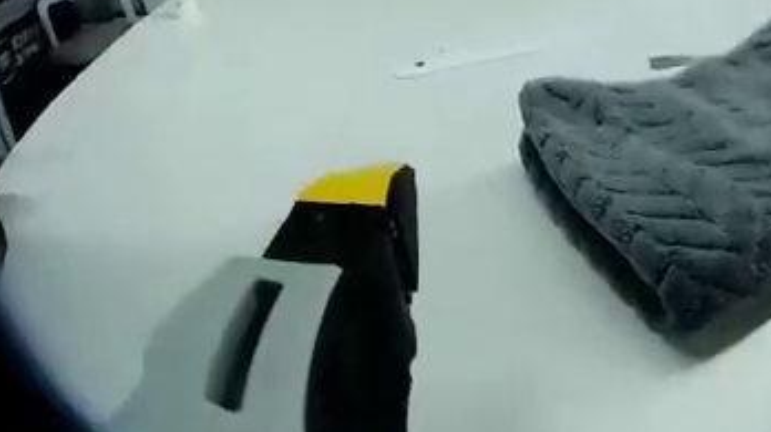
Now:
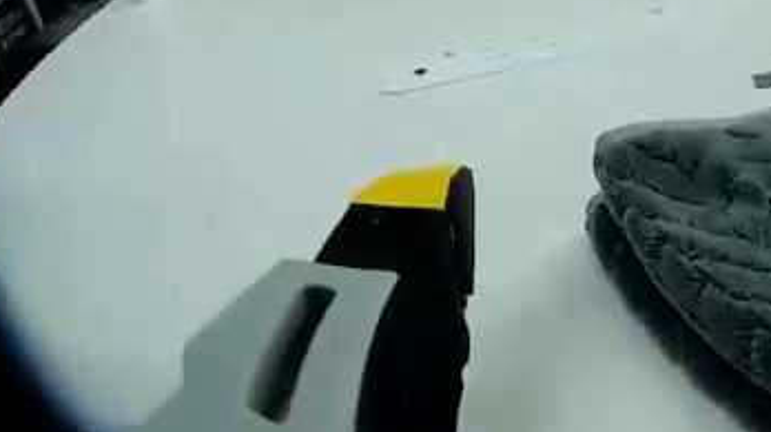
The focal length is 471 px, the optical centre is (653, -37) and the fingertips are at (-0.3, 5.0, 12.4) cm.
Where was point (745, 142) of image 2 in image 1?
[622, 95]
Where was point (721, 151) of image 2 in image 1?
[598, 95]
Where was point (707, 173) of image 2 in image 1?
[586, 107]
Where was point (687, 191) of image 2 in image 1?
[573, 118]
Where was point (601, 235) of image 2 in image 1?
[522, 153]
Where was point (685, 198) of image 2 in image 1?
[571, 121]
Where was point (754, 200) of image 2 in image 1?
[615, 128]
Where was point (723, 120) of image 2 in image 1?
[612, 83]
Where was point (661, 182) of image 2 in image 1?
[558, 112]
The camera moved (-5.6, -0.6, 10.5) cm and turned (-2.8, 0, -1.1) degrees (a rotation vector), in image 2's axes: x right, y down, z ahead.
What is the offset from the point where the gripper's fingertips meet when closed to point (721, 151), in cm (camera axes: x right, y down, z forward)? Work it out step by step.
Same point in image 1: (598, 95)
Lens distortion: small
Without the rotation = (598, 95) rotated by (2.8, 0, 1.1) degrees = (596, 69)
Shift in x = 596 − 721 = -125 px
Pixels from centre = 596 − 653 = -57 px
Depth = (focal length × move right − pixels from centre × move ahead) ÷ shift = (471 × (-5.6) − (-57) × 10.5) ÷ (-125) = (-2637.6 − (-598.5)) ÷ (-125) = -2039.1 ÷ (-125) = 16.3 cm
Right of the camera ≈ 2.5 cm
Down from the camera ≈ 7.0 cm
From the fingertips = (right, down, depth) − fingertips = (2.5, 7.0, 16.3) − (-0.3, 5.0, 12.4) = (2.8, 2.0, 3.9) cm
Between the fingers? no
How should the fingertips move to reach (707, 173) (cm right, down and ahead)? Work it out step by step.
Same point in image 1: (586, 107)
Lens distortion: large, but it has little effect on this depth
Without the rotation = (586, 107) rotated by (2.8, 0, 1.1) degrees = (584, 81)
Shift in x = 584 − 707 = -123 px
Pixels from centre = 584 − 653 = -69 px
Depth = (focal length × move right − pixels from centre × move ahead) ÷ shift = (471 × (-5.6) − (-69) × 10.5) ÷ (-123) = (-2637.6 − (-724.5)) ÷ (-123) = -1913.1 ÷ (-123) = 15.6 cm
Right of the camera ≈ 2.0 cm
Down from the camera ≈ 7.6 cm
From the fingertips = (right, down, depth) − fingertips = (2.0, 7.6, 15.6) − (-0.3, 5.0, 12.4) = (2.3, 2.6, 3.2) cm
Between the fingers? no
